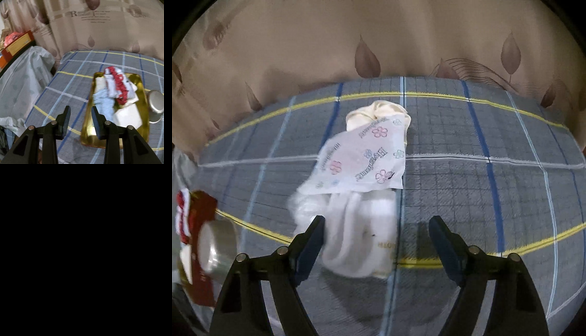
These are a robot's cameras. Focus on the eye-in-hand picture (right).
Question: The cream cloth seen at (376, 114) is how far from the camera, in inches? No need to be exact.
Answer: 7 in

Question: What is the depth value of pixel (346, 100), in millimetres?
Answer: 227 mm

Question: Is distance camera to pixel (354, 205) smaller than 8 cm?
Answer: no

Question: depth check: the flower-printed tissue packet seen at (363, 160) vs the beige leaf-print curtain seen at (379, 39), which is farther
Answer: the beige leaf-print curtain

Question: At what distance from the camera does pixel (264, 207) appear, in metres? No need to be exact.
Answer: 0.17 m

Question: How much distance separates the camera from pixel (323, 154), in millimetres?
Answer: 163 mm

